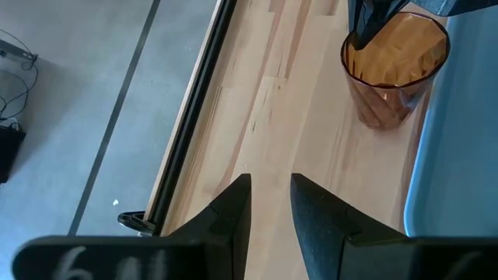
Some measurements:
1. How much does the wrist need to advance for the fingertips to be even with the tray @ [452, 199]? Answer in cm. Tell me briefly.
15.1 cm from the fingertips.
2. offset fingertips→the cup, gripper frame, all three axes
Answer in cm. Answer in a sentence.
Move 14.6 cm right, 3.6 cm up and 19.4 cm forward.
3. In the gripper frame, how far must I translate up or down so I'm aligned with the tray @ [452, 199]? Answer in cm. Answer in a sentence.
For the arm to point straight at the tray @ [452, 199], its up/down shift in the gripper frame is 10.4 cm down.
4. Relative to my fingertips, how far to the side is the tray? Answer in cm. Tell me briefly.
Just about 22.1 cm right.
